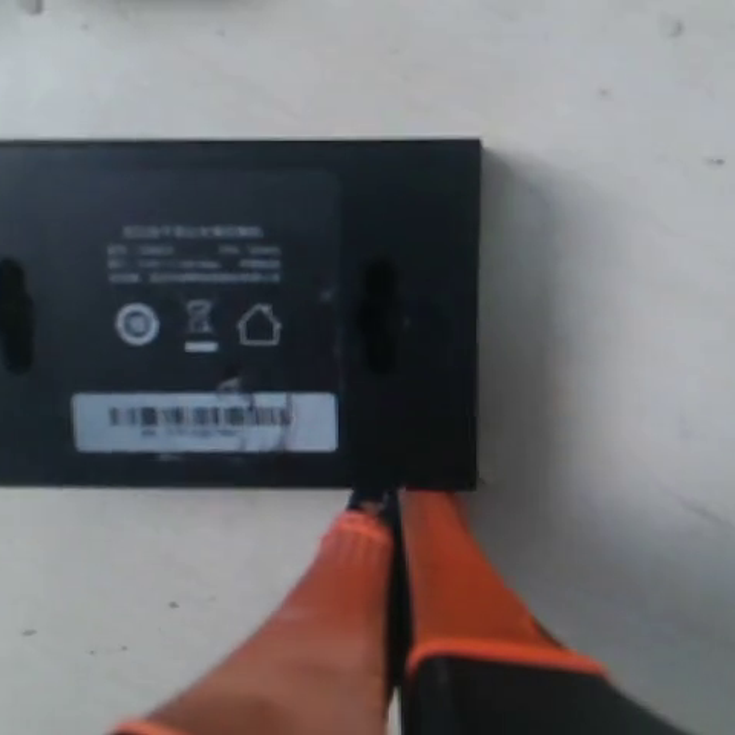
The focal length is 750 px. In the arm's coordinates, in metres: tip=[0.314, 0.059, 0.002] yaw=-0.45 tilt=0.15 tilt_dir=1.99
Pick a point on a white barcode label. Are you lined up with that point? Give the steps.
White barcode label: at (204, 424)
Going straight down, the gripper lands at: (410, 488)
Offset right in the picture ~ -0.030 m
Offset up in the picture ~ 0.019 m
Picture right, in the arm's axes = (cos(yaw), sin(yaw)) = (cos(-0.45), sin(-0.45)) = (0.900, -0.435)
Picture up, in the arm's axes = (-sin(yaw), cos(yaw)) = (0.435, 0.900)
Move = offset right * picture right + offset up * picture up = -0.030 * (0.900, -0.435) + 0.019 * (0.435, 0.900) = (-0.019, 0.030) m
Target = tip + move = (0.314, 0.059) + (-0.019, 0.030) = (0.295, 0.089) m
Distance to move = sqrt((-0.019)**2 + 0.030**2) = 0.036 m
Lined up (within 0.02 m)? 0.036 >= 0.02, so no
